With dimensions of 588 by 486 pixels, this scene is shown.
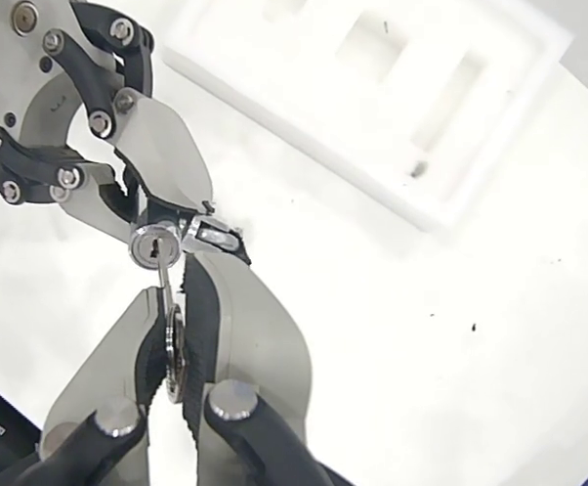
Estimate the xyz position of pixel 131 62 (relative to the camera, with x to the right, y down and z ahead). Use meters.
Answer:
(-0.063, -0.070, 0.176)

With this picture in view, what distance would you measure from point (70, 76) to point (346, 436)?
0.420 meters

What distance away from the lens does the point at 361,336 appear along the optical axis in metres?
0.474

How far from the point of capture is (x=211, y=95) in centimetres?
45.4

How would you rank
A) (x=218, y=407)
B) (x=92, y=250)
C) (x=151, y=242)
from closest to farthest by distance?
(x=218, y=407) < (x=151, y=242) < (x=92, y=250)

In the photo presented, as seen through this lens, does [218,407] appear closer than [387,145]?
Yes

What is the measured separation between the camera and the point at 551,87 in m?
0.507

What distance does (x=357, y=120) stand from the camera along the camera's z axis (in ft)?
1.460

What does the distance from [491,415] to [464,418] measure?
28mm

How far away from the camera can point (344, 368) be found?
471 mm

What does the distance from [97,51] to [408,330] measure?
39.4 cm

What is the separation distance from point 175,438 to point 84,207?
33.5 centimetres

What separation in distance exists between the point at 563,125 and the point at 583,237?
0.110 metres

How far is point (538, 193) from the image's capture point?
506 millimetres

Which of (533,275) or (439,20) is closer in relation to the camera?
(439,20)

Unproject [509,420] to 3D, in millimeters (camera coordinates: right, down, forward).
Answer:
(213, 178, 496)

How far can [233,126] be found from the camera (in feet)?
1.500

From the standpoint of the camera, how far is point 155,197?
16.6cm

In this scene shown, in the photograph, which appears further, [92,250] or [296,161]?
[296,161]

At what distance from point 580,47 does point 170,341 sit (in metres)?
1.349

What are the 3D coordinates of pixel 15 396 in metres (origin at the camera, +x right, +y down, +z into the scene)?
(-0.279, 0.153, 0.411)

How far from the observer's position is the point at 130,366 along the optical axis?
0.093 meters

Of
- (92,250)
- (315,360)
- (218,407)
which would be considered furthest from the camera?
(315,360)
